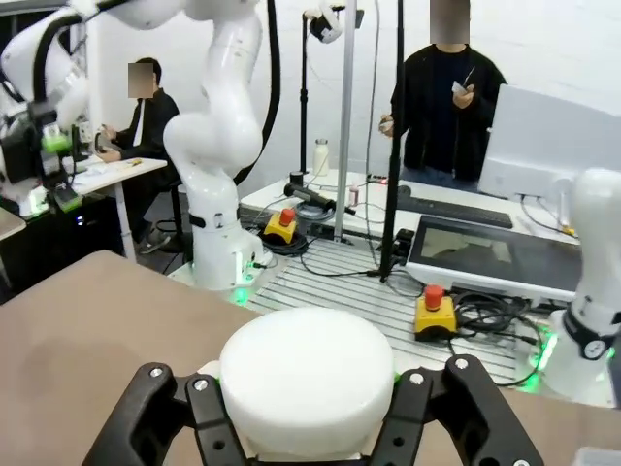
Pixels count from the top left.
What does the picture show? A robotics workspace with white robot arms, tables, cables and two people in dark jackets, one seated and one standing.
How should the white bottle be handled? Keep it upright when lifting
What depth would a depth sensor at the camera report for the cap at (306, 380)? 9 cm
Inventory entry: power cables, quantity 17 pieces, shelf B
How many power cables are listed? 17 pieces
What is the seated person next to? A white table
